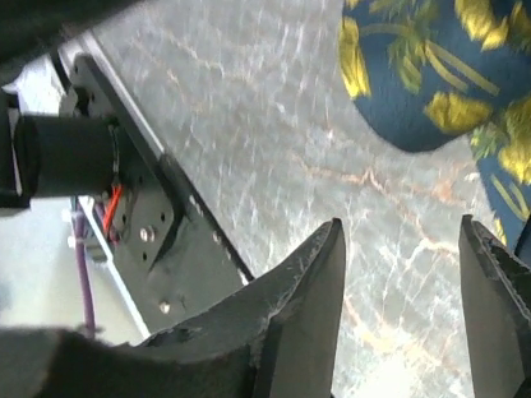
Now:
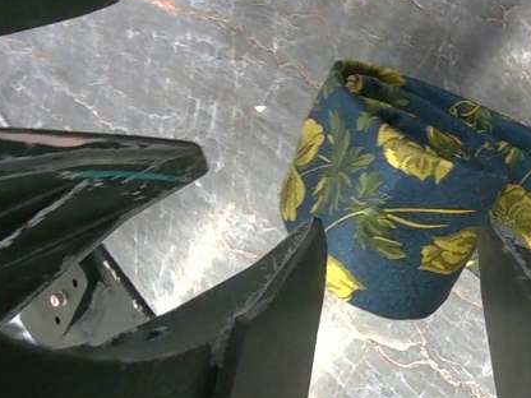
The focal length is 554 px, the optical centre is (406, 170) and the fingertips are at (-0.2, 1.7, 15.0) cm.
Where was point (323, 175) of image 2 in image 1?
out of view
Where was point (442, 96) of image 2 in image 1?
out of view
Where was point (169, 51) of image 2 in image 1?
out of view
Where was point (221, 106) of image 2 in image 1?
[308, 28]
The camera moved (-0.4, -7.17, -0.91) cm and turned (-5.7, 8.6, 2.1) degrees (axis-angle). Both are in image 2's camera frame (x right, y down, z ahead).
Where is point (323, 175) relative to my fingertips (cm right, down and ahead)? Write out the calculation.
Same point in image 1: out of view, so can't triangulate
Estimated depth ≈ 17.9 cm
Right of the camera = (x - centre x) × depth / focal length = (323 - 406) × 17.9 / 554 = -2.7 cm
Down from the camera = (y - centre y) × depth / focal length = (175 - 170) × 17.9 / 554 = 0.2 cm
From the fingertips = (right, down, depth) - fingertips = (-2.7, 0.2, 17.9) - (-0.2, 1.7, 15.0) = (-2.5, -1.5, 2.9) cm
Between the fingers? no
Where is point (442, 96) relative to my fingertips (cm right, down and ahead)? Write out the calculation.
Same point in image 1: out of view, so can't triangulate
Estimated depth ≈ 22.4 cm
Right of the camera = (x - centre x) × depth / focal length = (442 - 406) × 22.4 / 554 = 1.5 cm
Down from the camera = (y - centre y) × depth / focal length = (96 - 170) × 22.4 / 554 = -3.0 cm
From the fingertips = (right, down, depth) - fingertips = (1.5, -3.0, 22.4) - (-0.2, 1.7, 15.0) = (1.7, -4.7, 7.4) cm
Between the fingers? no
